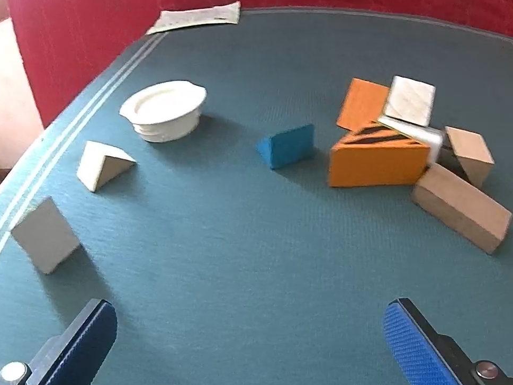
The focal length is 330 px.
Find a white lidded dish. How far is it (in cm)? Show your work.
Pixel: (166, 109)
Endpoints: (130, 123), (205, 99)
Apparent span = √((205 - 130)² + (123 - 99)²) = 79 px
Actual span ≈ 5.6 cm
Distance from the camera = focal length · actual span / apparent span = 330 · 5.6 / 79 = 23.4 cm
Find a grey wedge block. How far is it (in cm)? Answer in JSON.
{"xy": [45, 234], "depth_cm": 14.7}
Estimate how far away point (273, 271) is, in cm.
15.2
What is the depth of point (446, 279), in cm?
13.8
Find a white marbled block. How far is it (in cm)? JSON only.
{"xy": [411, 99], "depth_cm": 19.4}
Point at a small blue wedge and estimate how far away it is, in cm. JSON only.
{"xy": [286, 146], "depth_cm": 19.2}
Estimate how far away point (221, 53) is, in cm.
35.0
